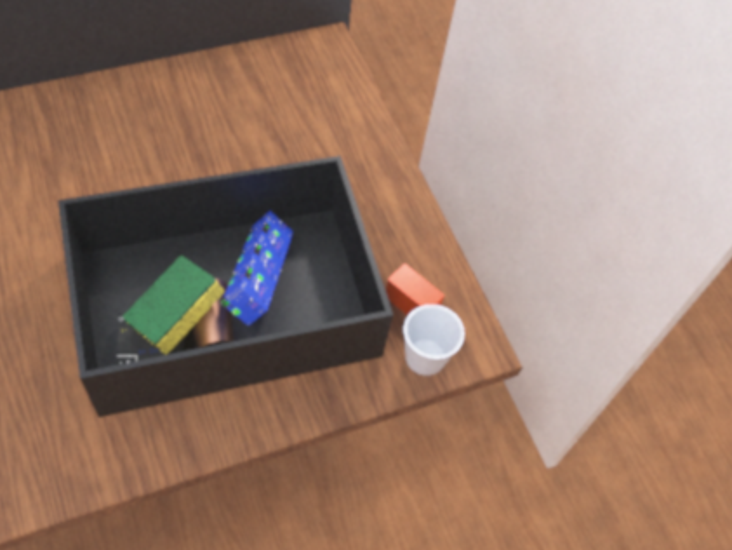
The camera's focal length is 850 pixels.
The depth of the box at <258, 268> is 1099 mm.
From the box at <258, 268> to the surface at <405, 418> it is 798 mm.
Of the sponge at <173, 303> and the surface at <416, 120>, the lower depth value goes to the sponge at <173, 303>.
The segment joining the surface at <120, 308> and the sponge at <173, 303> has a length of 131 mm.
The range from the camera to the block at <411, 291> is 1168 mm.
